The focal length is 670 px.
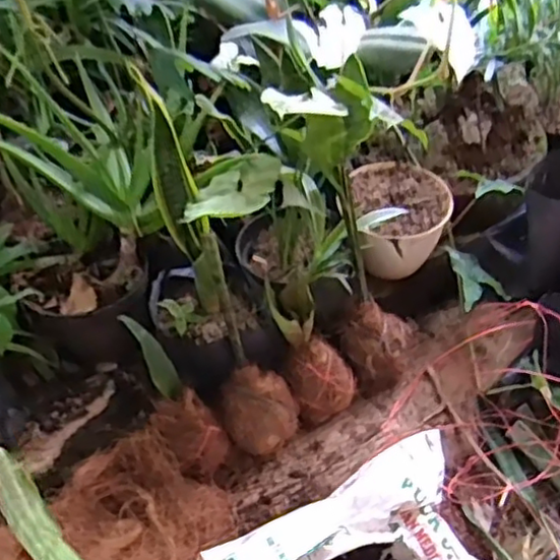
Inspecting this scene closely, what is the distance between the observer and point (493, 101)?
93.4 cm

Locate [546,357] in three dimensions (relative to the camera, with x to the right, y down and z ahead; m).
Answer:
(0.328, 0.094, 0.786)

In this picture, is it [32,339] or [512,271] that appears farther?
[512,271]

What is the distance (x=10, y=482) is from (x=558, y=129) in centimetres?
93.9

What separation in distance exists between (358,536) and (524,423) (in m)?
0.29

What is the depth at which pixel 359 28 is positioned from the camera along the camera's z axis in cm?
91.4

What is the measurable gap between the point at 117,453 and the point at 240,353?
17.2 cm

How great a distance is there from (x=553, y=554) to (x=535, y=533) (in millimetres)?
34

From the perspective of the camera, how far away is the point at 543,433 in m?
0.81

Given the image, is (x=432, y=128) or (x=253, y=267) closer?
(x=253, y=267)

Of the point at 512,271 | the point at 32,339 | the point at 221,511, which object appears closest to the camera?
the point at 221,511

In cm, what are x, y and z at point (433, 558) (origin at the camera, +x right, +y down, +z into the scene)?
(17.0, 31.2, 70.0)

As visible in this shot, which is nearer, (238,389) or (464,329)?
(238,389)

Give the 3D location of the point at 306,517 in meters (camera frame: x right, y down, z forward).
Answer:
(0.027, 0.253, 0.690)

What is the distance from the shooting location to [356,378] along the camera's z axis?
0.84m

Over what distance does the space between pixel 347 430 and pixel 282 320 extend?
181 millimetres

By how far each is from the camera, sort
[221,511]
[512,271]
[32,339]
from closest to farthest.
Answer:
[221,511]
[32,339]
[512,271]

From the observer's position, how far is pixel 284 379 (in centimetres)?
81.7

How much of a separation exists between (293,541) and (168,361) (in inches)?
9.30

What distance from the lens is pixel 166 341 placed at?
2.594 ft

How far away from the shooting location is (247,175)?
0.69 meters

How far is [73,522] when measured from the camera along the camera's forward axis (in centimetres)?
69.1

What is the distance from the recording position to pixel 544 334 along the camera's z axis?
0.78 metres
